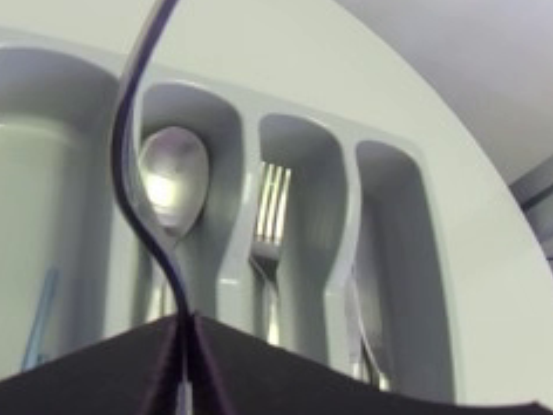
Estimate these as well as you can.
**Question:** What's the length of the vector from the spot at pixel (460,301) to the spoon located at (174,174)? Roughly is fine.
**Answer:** 246 mm

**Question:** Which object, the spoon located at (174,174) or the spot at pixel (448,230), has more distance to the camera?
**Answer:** the spot at pixel (448,230)

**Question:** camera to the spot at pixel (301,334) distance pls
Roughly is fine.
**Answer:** 295 mm

